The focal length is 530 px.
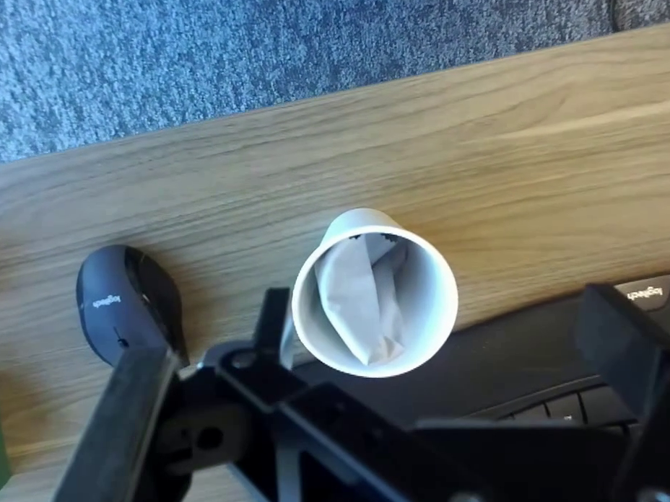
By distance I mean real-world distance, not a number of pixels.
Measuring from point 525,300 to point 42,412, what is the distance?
39.6 centimetres

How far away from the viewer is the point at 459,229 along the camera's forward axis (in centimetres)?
38.3

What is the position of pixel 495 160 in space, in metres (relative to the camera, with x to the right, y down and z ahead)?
(0.112, -0.063, 0.368)

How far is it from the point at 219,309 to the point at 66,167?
0.15m

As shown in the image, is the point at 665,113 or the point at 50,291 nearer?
the point at 665,113

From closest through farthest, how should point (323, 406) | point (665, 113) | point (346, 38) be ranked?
point (323, 406) < point (665, 113) < point (346, 38)

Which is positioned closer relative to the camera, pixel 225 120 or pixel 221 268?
pixel 225 120

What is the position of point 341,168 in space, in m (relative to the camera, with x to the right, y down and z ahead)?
(0.004, -0.058, 0.372)

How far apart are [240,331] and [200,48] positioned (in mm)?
804

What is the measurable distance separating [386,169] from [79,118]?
3.048ft

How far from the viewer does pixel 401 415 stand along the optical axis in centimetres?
39.9

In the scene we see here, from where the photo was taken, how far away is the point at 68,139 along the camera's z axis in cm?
109.8

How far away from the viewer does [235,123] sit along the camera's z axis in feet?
1.19

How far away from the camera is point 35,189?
1.241 feet

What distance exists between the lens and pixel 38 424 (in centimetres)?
43.7

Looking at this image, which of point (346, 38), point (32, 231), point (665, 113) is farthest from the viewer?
point (346, 38)

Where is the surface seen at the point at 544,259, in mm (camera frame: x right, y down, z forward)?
(154, 6, 389)

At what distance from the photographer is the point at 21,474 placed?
0.45 m

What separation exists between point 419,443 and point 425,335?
0.23m

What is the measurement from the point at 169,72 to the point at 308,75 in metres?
0.28

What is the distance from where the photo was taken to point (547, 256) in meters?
0.39

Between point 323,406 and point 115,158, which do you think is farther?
point 115,158

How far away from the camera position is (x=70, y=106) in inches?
42.36
